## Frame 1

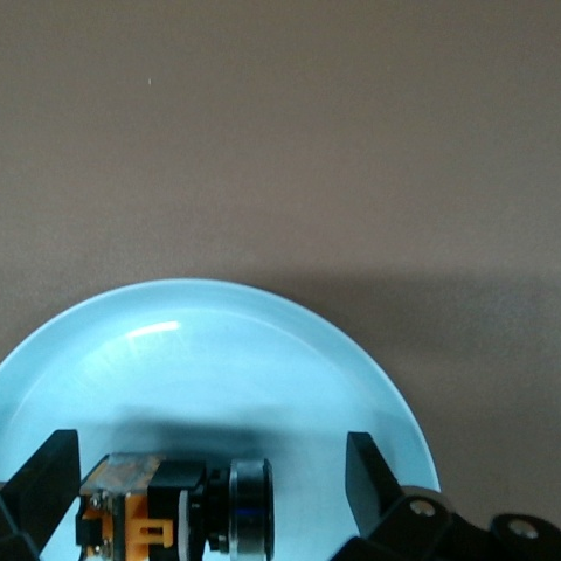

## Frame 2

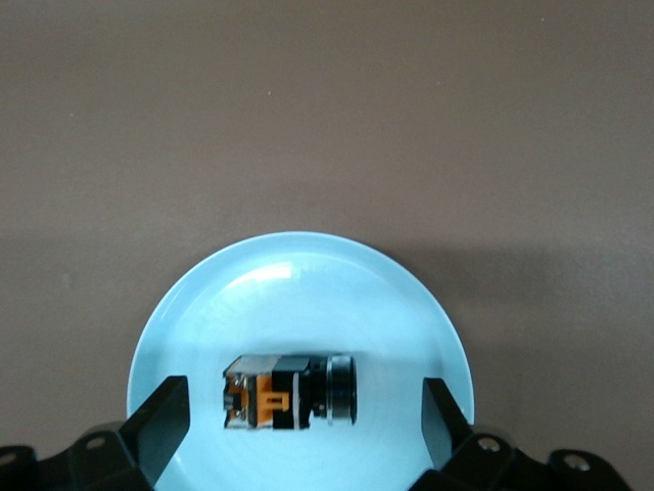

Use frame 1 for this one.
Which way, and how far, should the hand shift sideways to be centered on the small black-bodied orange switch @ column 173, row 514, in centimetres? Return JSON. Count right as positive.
{"right_cm": -1.2}
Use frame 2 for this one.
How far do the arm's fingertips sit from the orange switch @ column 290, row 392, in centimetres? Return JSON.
{"estimate_cm": 3.0}
